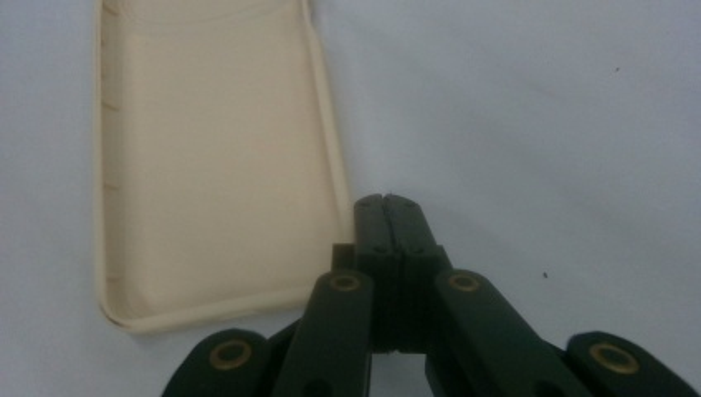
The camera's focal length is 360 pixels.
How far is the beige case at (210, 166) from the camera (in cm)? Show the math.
Real size ≈ 8.7 cm
Edge pixels: (96, 166), (341, 166)
Size in pixels = 341 - 96 = 245 px
Distance from the camera = focal length × real size / size in pixels = 360 × 8.7 / 245 = 12.8 cm
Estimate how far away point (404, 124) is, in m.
0.13
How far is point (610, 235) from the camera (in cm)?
11.1
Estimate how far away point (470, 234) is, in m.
0.12
